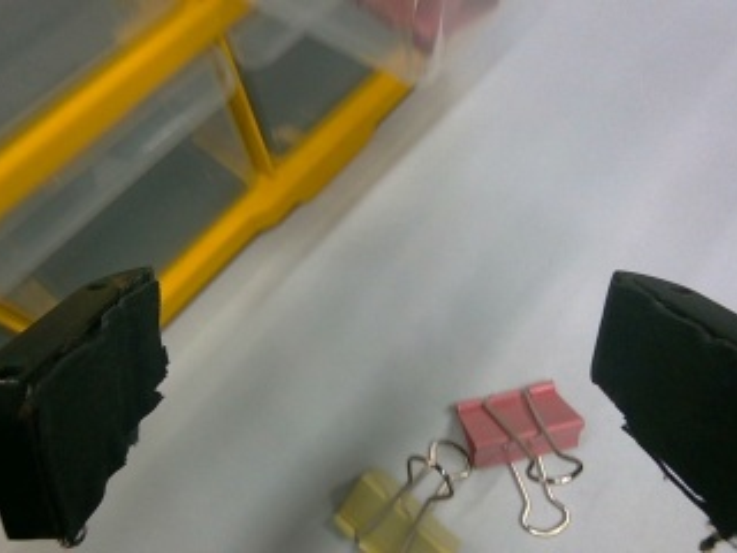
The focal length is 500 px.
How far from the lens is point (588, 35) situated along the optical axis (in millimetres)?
306

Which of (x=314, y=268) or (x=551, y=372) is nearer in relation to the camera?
(x=551, y=372)

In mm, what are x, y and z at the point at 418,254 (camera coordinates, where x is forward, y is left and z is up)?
(249, -24, 11)

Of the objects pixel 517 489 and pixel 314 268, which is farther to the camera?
pixel 314 268

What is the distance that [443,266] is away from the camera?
0.807 feet

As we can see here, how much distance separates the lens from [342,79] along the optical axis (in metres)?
0.249

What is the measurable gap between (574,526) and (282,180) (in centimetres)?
19.4

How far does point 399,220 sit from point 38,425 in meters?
0.213

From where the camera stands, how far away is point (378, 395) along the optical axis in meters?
0.220

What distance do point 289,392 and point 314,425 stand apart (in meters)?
0.019

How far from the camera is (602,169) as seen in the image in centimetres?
26.5

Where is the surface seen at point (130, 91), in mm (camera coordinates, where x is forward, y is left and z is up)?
(154, 76, 59)

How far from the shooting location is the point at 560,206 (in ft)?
0.842

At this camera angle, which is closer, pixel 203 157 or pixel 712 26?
pixel 203 157

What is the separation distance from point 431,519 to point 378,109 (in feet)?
0.652

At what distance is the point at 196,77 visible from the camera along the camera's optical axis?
0.555 feet

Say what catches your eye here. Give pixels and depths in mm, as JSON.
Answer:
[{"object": "yellow binder clip", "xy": [394, 517], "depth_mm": 181}, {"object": "pink binder clip", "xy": [521, 422], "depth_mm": 198}]

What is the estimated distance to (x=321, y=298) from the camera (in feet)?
0.792
